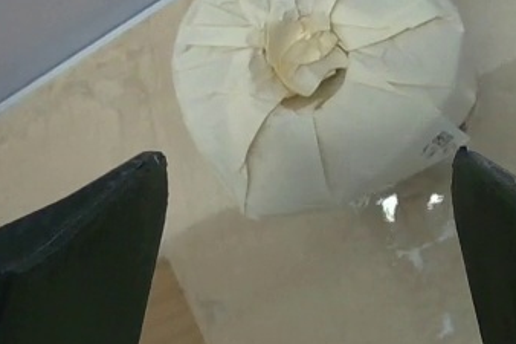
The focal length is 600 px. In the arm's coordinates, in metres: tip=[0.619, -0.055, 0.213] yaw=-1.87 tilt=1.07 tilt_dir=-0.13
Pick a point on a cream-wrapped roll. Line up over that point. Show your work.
Cream-wrapped roll: at (325, 83)
Going straight down, the gripper lands at: (370, 173)
Gap right in the image ≈ -0.017 m
Gap up in the image ≈ 0.035 m
Image right, in the arm's axes = (cos(yaw), sin(yaw)) = (cos(-1.87), sin(-1.87)) = (-0.295, -0.956)
Image up, in the arm's axes = (-sin(yaw), cos(yaw)) = (0.956, -0.295)
Move = gap right · image right + gap up · image up = -0.017 · (-0.295, -0.956) + 0.035 · (0.956, -0.295) = (0.038, 0.006) m
Goal = tip + move = (0.619, -0.055) + (0.038, 0.006) = (0.657, -0.049) m
Distance to move = √(0.038² + 0.006²) = 0.038 m
Lined up before moving (within 0.02 m)? 0.038 ≥ 0.02, so no
